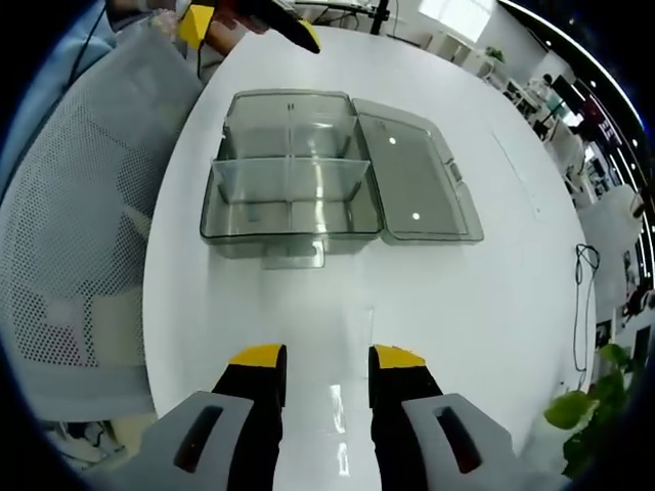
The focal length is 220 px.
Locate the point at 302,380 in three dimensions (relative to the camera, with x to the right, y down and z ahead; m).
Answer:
(-0.019, 0.096, 0.140)

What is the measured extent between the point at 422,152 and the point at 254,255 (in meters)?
0.199

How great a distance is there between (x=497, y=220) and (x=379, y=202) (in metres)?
0.219

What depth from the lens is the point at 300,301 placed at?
0.160m

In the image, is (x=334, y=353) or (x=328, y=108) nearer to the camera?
(x=334, y=353)

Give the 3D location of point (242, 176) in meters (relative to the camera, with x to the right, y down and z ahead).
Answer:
(-0.063, -0.055, 0.144)

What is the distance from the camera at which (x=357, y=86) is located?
275 millimetres

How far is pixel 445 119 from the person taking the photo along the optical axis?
292mm

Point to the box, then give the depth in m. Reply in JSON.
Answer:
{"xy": [292, 194], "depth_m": 0.180}

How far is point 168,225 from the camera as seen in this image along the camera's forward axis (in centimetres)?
15.9

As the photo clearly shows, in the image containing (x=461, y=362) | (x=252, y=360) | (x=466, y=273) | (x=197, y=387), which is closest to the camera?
(x=252, y=360)

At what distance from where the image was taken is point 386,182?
0.176 metres

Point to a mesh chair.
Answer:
(82, 205)

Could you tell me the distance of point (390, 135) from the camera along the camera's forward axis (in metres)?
0.200

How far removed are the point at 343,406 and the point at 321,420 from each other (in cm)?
2.1

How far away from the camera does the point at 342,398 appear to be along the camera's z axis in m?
0.140

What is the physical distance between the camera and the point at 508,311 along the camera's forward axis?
190 millimetres

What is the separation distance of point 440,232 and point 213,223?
178mm

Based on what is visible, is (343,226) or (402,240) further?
(343,226)
